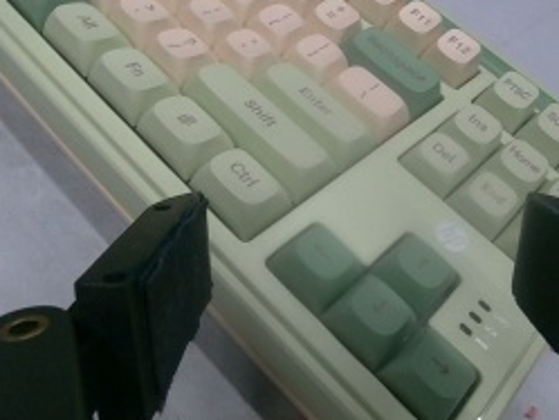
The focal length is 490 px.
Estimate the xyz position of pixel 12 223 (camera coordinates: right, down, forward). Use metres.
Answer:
(-0.072, 0.004, 0.139)

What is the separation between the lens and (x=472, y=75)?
178 millimetres

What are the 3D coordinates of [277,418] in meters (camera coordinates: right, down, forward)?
(0.000, 0.053, 0.123)

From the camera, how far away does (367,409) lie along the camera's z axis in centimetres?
10.8

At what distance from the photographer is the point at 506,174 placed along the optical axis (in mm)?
148

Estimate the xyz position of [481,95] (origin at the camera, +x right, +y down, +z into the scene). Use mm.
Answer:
(74, -42, 171)

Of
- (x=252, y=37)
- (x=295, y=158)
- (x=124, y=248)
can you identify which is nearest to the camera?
(x=124, y=248)

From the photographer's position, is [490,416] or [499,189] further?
[499,189]

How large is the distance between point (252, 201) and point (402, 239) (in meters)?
0.043

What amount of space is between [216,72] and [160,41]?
0.020m

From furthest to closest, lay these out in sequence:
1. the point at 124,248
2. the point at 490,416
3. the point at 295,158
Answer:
1. the point at 295,158
2. the point at 490,416
3. the point at 124,248

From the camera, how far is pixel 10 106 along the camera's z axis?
0.162 m

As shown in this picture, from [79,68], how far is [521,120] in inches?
5.73

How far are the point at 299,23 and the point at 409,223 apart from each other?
0.082 metres

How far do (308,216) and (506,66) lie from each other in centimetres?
11.7

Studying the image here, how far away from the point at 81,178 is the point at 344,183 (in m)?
0.079

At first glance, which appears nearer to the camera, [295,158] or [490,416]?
[490,416]

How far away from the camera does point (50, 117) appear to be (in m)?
0.149

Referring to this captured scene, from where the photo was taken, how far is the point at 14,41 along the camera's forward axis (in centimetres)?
15.2

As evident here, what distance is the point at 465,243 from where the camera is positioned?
0.137 metres

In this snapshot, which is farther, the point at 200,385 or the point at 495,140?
the point at 495,140

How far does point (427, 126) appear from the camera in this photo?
6.31 inches

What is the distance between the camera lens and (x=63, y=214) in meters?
0.144
